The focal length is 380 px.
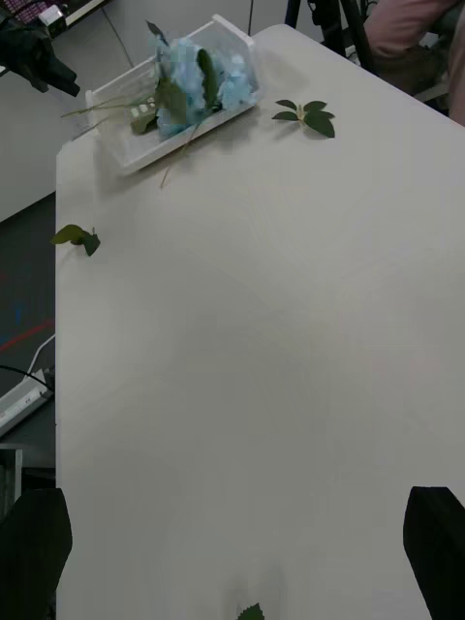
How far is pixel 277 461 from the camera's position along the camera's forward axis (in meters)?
0.400

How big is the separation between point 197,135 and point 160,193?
15.7 centimetres

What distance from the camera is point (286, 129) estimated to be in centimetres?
73.4

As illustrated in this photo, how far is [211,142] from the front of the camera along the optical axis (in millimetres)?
808

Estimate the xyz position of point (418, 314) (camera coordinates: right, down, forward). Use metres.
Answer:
(0.218, 0.003, 0.432)

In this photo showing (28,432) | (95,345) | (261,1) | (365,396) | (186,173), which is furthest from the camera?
(261,1)

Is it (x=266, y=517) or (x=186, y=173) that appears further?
(x=186, y=173)

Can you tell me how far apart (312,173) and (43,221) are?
2.464 metres

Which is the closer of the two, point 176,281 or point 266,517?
point 266,517

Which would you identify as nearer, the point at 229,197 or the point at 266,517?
the point at 266,517

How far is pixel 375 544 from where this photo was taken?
13.02 inches

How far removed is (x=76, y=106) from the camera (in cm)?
232.5

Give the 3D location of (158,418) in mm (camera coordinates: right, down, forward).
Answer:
(-87, 136, 481)

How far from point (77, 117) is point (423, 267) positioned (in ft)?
8.336

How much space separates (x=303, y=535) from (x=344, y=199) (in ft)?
1.483

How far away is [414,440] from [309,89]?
723 mm

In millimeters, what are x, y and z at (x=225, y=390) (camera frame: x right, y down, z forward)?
(-3, 98, 469)

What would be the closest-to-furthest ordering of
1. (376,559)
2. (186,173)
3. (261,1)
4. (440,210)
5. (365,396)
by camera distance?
(376,559), (365,396), (440,210), (186,173), (261,1)

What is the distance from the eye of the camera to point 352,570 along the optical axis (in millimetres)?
327

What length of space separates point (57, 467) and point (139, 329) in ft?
0.704

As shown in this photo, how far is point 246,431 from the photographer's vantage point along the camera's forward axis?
1.411ft

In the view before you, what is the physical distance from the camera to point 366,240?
1.697 ft

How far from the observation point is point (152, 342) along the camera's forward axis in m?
0.555
